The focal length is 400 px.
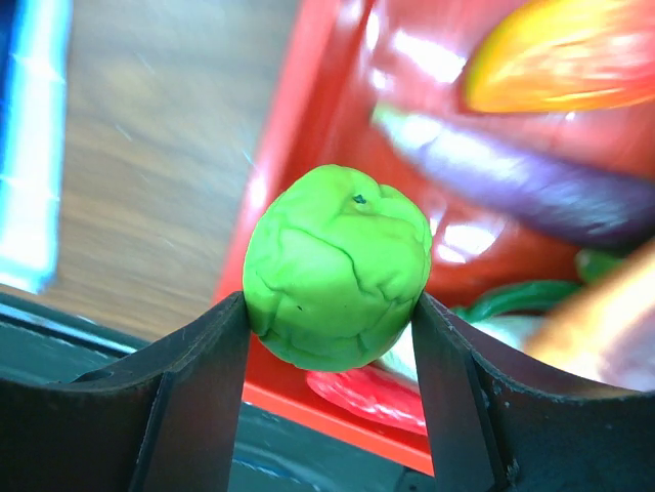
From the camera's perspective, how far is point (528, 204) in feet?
0.724

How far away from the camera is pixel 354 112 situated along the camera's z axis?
0.784 feet

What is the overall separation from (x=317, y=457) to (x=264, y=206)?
0.235 metres

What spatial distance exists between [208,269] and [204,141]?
0.089 metres

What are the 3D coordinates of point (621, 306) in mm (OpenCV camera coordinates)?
(122, 23, 170)

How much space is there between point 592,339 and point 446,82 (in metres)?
0.152

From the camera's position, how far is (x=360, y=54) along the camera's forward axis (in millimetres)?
227

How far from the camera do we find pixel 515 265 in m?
0.254

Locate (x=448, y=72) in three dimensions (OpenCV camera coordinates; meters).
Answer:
(0.064, -0.101, 0.225)

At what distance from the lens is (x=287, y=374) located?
23.3 centimetres

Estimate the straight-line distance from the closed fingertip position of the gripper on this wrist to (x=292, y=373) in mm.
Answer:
103

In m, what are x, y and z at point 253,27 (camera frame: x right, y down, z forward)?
(-0.048, -0.132, 0.235)

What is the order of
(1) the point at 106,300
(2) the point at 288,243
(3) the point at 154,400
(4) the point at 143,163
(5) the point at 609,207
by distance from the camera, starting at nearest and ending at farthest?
(3) the point at 154,400 → (2) the point at 288,243 → (5) the point at 609,207 → (4) the point at 143,163 → (1) the point at 106,300

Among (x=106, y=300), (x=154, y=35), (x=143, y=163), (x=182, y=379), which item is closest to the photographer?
(x=182, y=379)

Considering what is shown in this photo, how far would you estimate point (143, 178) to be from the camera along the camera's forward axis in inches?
10.81

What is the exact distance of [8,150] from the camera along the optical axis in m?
0.279

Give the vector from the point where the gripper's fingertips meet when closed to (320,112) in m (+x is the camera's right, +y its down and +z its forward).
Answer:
(-0.007, -0.093, 0.067)

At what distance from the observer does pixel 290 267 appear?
12.0 cm

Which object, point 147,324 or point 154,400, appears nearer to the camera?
point 154,400

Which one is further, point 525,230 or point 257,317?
point 525,230

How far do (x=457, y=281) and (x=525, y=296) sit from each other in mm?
42

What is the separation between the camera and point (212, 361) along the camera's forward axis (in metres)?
0.083

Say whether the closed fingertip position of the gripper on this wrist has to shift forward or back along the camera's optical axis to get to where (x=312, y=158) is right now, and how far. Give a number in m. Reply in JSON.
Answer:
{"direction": "forward", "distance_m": 0.083}

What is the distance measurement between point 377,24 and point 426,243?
0.499ft

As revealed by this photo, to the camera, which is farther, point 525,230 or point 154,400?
point 525,230

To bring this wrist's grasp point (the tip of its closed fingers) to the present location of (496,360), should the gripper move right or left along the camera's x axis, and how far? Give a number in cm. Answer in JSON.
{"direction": "right", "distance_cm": 3.4}
